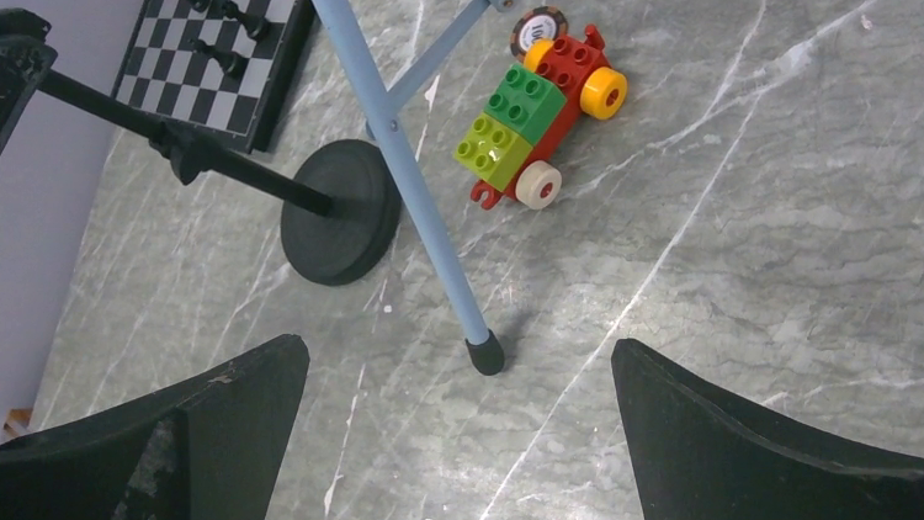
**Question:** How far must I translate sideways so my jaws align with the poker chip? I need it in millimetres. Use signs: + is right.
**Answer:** 50

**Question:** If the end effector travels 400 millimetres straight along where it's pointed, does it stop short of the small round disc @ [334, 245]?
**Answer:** no

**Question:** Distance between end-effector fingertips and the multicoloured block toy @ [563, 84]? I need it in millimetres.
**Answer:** 204

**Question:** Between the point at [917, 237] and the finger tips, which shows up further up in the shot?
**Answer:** the point at [917, 237]

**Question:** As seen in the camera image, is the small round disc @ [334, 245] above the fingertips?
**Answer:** yes

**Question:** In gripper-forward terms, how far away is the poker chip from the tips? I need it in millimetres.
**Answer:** 271

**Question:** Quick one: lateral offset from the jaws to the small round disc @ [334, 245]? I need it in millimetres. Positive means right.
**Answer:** -100

